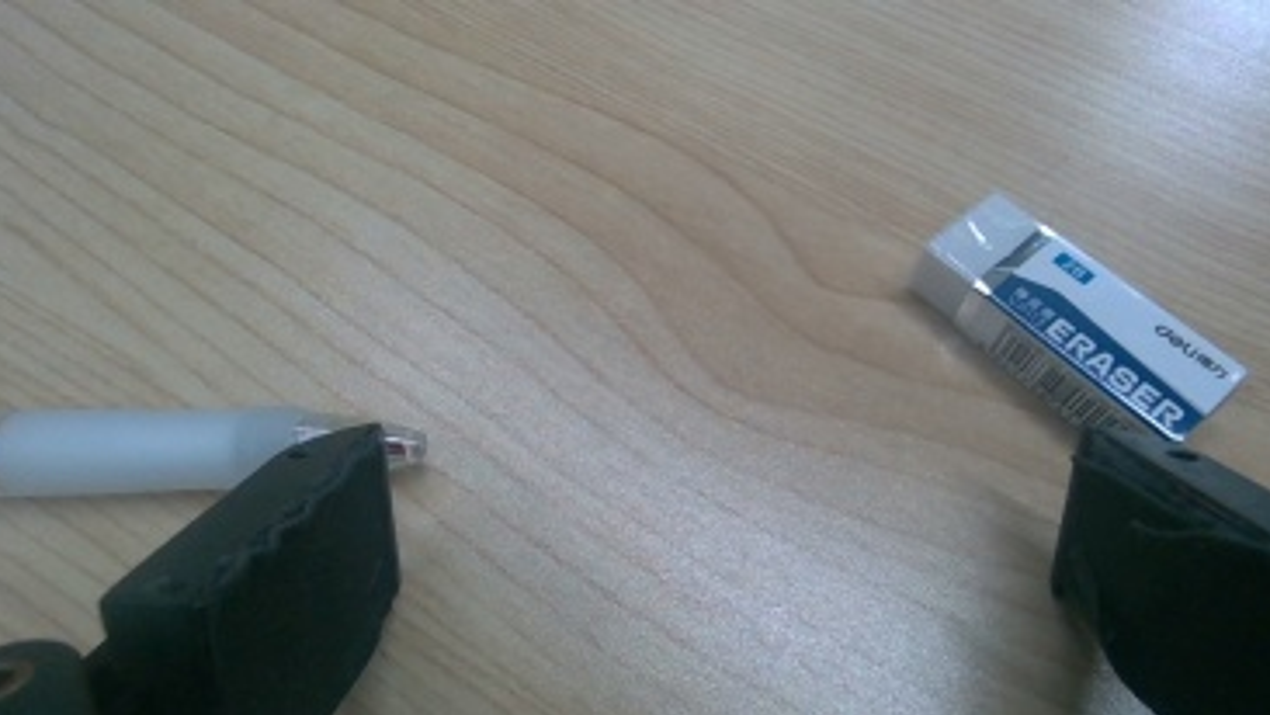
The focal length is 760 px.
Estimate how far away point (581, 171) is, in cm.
13.5
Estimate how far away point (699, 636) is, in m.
0.098
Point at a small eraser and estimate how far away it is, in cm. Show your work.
Pixel: (1125, 373)
Endpoints: (937, 236), (1197, 422)
Apparent size = sqrt((1197 - 937)^2 + (422 - 236)^2) = 320 px
Physical size: about 4.3 cm
Depth = focal length * physical size / apparent size = 760 * 4.3 / 320 = 10.2 cm
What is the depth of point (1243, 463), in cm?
10.9
